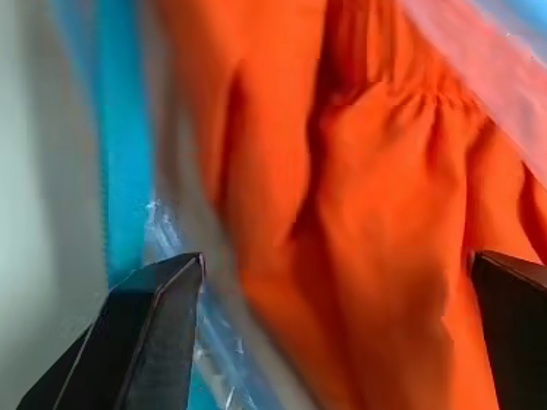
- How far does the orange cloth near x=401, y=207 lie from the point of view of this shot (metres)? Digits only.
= 0.114
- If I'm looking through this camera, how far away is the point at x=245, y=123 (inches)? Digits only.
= 4.2
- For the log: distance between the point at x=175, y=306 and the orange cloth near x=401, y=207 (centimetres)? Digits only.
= 5.1
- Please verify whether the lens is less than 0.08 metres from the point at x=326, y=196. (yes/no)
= no
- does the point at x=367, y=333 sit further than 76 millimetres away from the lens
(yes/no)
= yes
